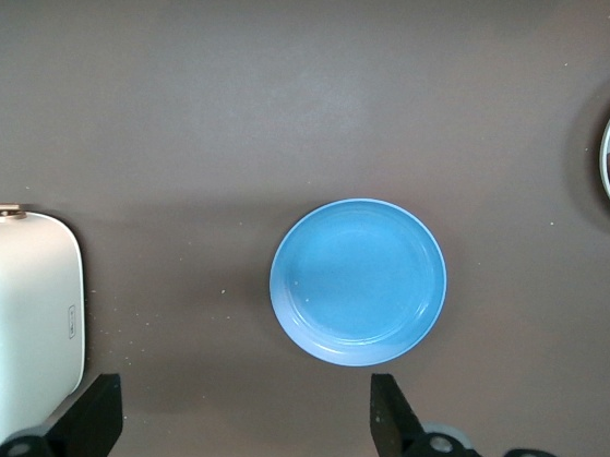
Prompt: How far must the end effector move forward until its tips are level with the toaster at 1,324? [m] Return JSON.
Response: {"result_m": 0.187}

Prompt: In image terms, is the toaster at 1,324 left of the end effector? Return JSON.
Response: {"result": true}

